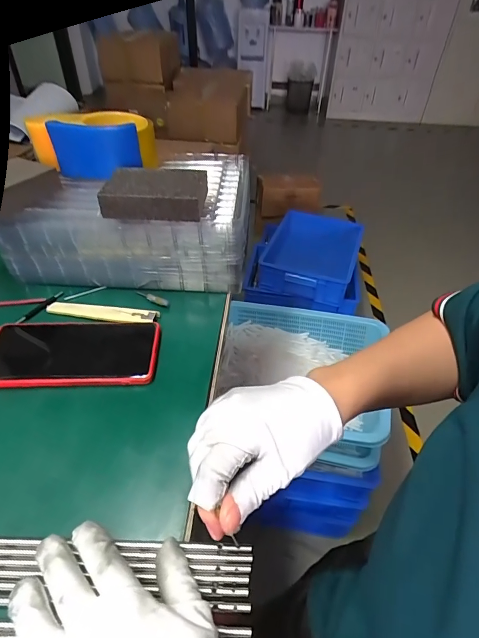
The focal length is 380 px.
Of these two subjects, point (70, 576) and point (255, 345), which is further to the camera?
point (255, 345)

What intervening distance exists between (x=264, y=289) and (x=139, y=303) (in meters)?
0.859

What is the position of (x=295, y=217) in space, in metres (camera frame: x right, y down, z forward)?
(0.214, -0.385, 1.431)

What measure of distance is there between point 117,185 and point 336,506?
2.415 feet

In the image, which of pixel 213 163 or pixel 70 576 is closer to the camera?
pixel 70 576

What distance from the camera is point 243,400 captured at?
263 millimetres

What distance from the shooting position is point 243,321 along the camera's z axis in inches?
33.65

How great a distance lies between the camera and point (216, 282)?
440 millimetres

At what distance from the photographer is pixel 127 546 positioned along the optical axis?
254 mm

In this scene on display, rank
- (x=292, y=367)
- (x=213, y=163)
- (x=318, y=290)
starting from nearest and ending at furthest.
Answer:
(x=213, y=163), (x=292, y=367), (x=318, y=290)

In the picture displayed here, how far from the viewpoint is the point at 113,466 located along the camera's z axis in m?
0.299

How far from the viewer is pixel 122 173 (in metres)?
0.398

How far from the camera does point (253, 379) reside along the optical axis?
757 mm

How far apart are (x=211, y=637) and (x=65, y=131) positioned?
46.6 centimetres

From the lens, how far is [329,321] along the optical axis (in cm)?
80.0

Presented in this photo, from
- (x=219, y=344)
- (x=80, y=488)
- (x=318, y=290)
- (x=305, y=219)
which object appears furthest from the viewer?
(x=305, y=219)

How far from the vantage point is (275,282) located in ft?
4.041

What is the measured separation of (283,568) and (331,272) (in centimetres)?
105.5

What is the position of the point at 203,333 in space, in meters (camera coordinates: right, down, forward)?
(-0.039, 0.016, 0.412)

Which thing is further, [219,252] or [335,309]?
[335,309]

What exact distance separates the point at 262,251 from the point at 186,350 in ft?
3.596

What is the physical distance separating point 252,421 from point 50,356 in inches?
14.18

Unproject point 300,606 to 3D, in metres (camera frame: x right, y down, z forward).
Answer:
(0.061, 0.288, 0.379)
